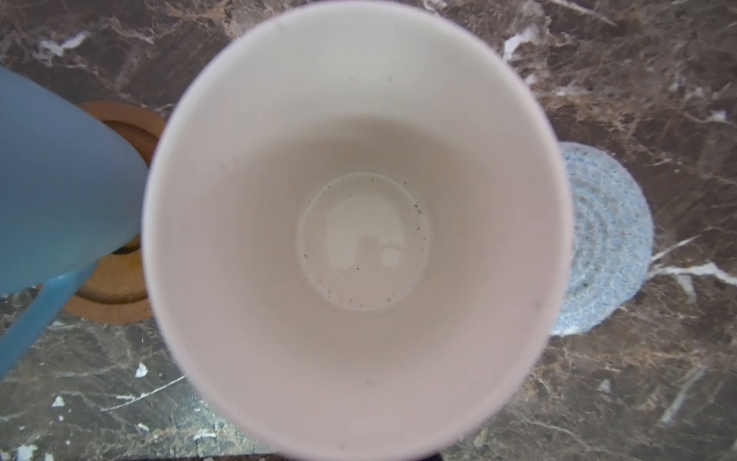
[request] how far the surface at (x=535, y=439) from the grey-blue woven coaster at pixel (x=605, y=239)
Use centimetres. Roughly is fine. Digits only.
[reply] 12
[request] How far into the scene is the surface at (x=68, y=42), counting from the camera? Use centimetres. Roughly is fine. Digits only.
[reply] 14
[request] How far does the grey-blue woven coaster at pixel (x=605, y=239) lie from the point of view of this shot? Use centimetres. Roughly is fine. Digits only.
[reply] 15
